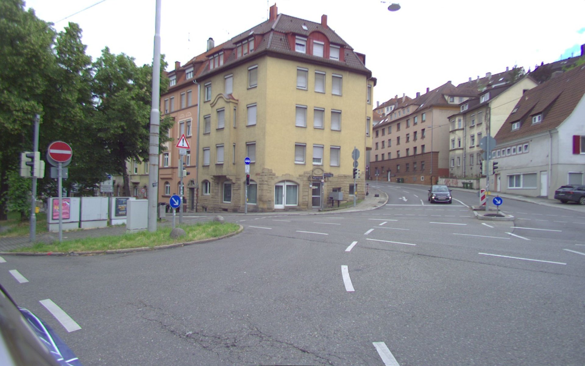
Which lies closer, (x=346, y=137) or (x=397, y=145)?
(x=346, y=137)

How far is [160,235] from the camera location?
34.4 feet

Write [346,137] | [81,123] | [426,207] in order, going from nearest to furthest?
[81,123]
[426,207]
[346,137]

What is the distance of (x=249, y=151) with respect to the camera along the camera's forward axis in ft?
87.3

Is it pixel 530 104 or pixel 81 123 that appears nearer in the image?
pixel 81 123

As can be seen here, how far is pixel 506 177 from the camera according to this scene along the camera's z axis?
34.2 m

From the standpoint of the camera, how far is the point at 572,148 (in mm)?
26412

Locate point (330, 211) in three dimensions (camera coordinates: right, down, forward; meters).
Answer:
(3.32, 2.21, 23.66)

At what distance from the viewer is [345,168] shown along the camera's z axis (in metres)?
28.2

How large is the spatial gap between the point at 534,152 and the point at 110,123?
36428mm

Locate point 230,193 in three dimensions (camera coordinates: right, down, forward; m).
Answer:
(-5.30, 1.02, 28.04)

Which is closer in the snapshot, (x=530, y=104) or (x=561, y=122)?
(x=561, y=122)

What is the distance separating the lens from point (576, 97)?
2693 centimetres

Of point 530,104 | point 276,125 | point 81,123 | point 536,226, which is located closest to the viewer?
point 536,226

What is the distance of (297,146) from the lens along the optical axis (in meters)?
26.5

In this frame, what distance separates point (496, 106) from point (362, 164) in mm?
26033

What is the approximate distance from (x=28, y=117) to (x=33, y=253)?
28.3ft

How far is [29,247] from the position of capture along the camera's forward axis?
909cm

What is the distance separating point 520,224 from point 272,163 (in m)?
17.2

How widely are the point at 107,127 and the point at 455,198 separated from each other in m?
29.3

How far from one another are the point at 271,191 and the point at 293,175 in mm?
2449

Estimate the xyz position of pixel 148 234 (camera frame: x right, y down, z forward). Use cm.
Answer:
(-476, 175, 1039)

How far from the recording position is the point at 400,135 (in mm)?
64766
